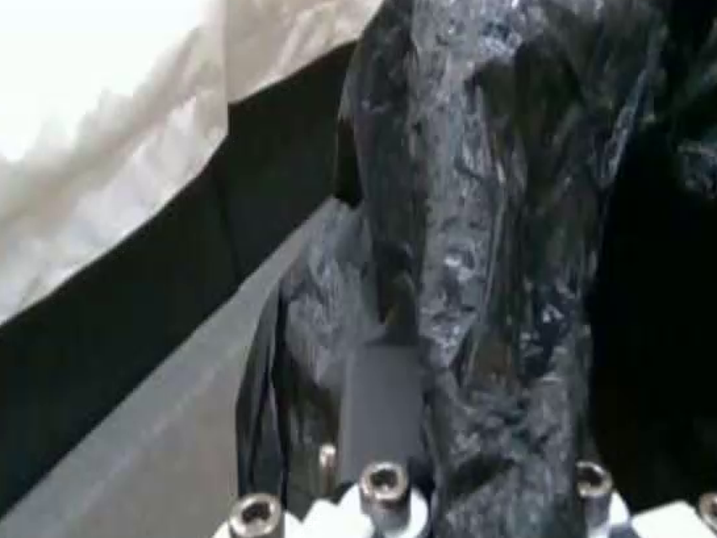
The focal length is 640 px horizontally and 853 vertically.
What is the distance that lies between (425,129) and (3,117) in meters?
0.291

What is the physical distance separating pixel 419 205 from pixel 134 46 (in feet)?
1.050

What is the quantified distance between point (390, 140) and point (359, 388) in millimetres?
38

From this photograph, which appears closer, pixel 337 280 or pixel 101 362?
pixel 337 280

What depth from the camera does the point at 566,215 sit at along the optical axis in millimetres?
106

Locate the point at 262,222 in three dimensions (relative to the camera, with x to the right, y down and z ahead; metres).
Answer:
(-0.088, -0.031, 0.599)

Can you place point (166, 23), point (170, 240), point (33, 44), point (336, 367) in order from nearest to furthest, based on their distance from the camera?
1. point (336, 367)
2. point (33, 44)
3. point (166, 23)
4. point (170, 240)

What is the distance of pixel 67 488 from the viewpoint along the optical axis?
0.412 metres

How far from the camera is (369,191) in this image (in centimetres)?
13.4

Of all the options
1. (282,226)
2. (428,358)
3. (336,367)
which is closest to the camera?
(428,358)

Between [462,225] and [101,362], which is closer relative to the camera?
[462,225]

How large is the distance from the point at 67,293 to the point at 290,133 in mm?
264

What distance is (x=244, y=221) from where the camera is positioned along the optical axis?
0.575m

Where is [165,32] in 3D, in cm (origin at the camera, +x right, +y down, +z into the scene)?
(-11.7, -10.7, 40.2)

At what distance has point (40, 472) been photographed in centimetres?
40.8

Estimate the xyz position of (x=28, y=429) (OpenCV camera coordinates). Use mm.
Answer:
(-203, 75, 398)

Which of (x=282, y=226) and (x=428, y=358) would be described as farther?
(x=282, y=226)

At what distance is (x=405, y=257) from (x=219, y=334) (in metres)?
0.432

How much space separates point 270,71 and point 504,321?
0.472 metres

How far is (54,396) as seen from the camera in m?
0.413

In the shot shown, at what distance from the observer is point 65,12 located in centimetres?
34.8

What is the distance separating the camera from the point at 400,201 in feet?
0.408

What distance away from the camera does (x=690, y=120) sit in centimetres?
16.8
